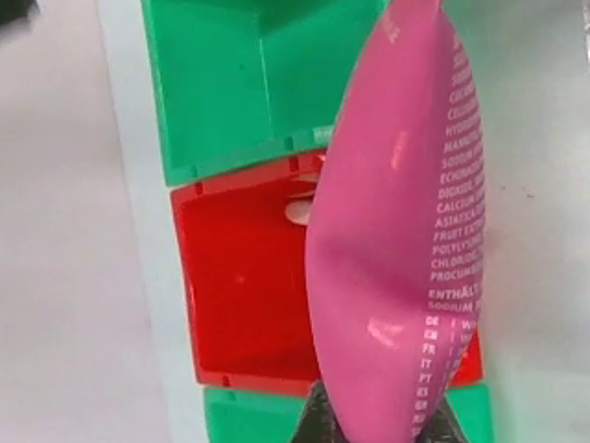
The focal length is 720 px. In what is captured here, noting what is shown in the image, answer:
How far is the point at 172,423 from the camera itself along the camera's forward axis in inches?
25.62

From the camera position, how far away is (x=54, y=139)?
63.3cm

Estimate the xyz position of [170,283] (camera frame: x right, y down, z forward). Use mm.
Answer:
(-103, 53, 624)

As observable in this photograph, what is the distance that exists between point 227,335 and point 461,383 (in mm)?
170

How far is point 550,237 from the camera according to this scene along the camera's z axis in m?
0.335

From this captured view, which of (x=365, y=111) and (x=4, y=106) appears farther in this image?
(x=4, y=106)

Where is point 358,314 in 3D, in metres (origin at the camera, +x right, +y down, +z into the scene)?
(0.009, 0.014, 0.104)

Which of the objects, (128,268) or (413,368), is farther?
(128,268)

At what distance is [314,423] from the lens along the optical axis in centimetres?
11.6

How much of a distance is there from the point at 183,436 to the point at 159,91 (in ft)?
1.060

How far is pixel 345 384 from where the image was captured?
0.105 m

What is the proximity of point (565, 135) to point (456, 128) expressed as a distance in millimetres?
250

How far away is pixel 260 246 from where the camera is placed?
476 millimetres

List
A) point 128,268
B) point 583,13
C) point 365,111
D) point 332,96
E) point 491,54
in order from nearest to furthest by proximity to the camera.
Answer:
point 365,111 < point 583,13 < point 491,54 < point 332,96 < point 128,268

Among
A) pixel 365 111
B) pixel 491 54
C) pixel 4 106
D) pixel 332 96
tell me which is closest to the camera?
pixel 365 111

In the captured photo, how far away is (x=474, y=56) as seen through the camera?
363 mm

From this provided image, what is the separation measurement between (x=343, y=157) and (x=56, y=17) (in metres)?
0.601

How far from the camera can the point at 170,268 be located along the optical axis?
621 millimetres

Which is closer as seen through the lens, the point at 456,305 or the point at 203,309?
the point at 456,305

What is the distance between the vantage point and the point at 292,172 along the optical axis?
0.359m

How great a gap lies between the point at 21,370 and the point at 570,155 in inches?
18.02

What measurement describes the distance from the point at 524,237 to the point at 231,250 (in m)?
0.192

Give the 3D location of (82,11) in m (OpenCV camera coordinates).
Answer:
(-0.178, -0.175, 0.661)
